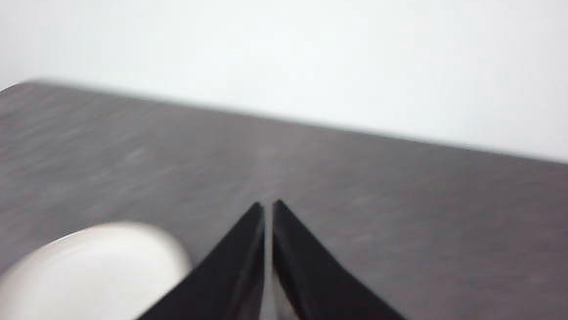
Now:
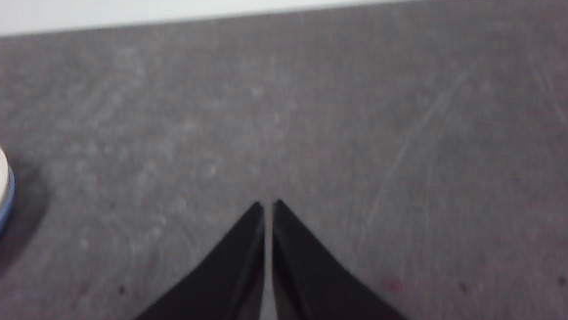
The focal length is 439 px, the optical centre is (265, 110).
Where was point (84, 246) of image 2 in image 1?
out of view
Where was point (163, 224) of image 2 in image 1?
out of view
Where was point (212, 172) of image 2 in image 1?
hidden
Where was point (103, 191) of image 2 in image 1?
hidden
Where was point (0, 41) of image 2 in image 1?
[172, 108]
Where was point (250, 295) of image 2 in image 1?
on the gripper
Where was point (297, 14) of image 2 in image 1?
[415, 146]
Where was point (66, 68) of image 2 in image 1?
[222, 157]
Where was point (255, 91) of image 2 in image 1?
[368, 236]
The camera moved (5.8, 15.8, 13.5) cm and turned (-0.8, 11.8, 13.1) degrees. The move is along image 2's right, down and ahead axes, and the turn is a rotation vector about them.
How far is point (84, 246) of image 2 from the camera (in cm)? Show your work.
Match in image 1: out of view, so can't triangulate
Depth ~ 30.0 cm
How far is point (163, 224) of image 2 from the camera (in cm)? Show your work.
Match in image 1: out of view, so can't triangulate
Depth ~ 30.9 cm
